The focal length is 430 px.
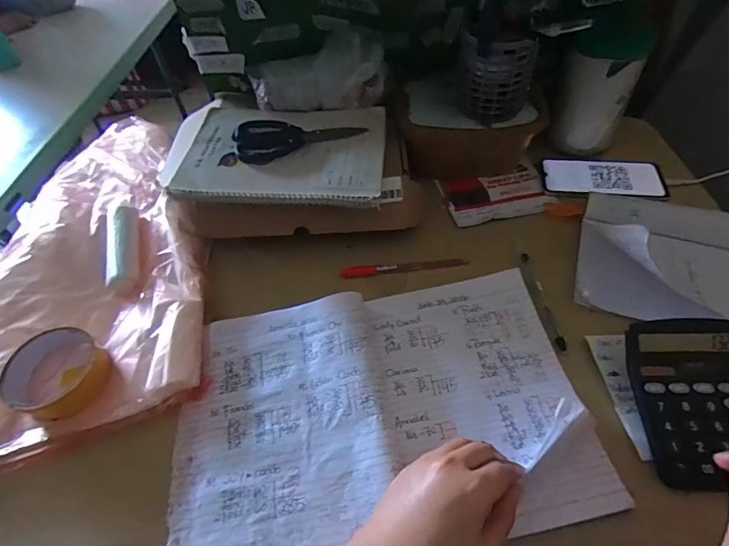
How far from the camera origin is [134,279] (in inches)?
20.04

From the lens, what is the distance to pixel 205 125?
580mm

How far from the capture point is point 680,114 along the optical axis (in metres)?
1.116

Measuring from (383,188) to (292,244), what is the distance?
0.446 feet

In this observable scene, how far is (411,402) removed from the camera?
41.3 cm

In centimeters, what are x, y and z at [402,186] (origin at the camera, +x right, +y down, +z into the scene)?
(4.7, -10.6, 52.6)

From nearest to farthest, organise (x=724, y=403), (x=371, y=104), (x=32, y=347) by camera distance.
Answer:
(x=724, y=403), (x=32, y=347), (x=371, y=104)

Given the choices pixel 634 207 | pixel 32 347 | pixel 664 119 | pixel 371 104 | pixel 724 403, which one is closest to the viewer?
pixel 724 403

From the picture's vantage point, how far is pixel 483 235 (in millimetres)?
540

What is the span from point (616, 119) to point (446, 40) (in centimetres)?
25.6

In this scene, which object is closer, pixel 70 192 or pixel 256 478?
pixel 256 478

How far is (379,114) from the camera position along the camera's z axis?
0.581 meters

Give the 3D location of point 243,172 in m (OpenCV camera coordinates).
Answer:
(-0.146, -0.122, 0.526)

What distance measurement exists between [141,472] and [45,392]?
0.127 meters

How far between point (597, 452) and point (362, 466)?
0.207m

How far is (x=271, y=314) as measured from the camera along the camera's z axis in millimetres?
471

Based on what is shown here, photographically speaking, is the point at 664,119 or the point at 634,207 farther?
the point at 664,119

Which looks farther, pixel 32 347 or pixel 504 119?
pixel 504 119

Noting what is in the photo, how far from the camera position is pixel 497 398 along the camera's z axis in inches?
16.13

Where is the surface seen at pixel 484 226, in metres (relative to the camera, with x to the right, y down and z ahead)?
(0.156, -0.060, 0.552)

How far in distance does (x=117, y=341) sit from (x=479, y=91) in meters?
0.498

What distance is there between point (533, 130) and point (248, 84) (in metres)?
0.408

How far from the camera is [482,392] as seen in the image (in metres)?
0.414
